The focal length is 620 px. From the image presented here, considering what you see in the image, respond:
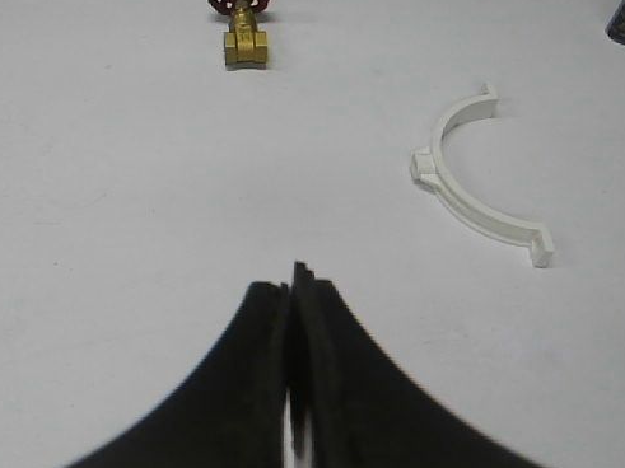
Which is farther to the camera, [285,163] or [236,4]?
[236,4]

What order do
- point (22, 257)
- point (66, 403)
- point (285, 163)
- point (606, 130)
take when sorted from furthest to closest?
point (606, 130)
point (285, 163)
point (22, 257)
point (66, 403)

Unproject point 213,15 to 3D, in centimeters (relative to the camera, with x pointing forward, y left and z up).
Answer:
(51.5, 8.4, 18.5)

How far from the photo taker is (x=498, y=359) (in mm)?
368

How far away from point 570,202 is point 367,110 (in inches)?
6.15

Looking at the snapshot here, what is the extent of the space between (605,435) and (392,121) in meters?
0.24

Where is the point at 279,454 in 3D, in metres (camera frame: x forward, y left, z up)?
(0.073, 0.004, -0.025)

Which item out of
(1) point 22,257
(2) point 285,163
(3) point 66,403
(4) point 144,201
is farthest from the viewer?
(2) point 285,163

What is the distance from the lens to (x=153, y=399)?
337 mm

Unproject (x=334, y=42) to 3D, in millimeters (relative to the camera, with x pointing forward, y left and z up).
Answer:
(510, -18, 159)

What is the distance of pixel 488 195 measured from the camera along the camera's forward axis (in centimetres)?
43.4

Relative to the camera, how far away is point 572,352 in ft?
1.23

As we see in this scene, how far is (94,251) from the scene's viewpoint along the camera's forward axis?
38.3 cm

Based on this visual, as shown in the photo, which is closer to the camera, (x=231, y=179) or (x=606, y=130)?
(x=231, y=179)

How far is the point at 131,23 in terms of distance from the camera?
502 mm

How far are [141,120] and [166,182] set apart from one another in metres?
0.06

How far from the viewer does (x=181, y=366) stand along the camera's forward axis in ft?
1.15

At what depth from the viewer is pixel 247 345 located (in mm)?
97

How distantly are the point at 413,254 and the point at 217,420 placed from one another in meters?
0.34

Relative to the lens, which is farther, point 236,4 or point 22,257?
point 236,4

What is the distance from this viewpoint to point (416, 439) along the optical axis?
7.2 cm

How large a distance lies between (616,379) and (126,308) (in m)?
0.28

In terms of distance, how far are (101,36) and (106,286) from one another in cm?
23.0
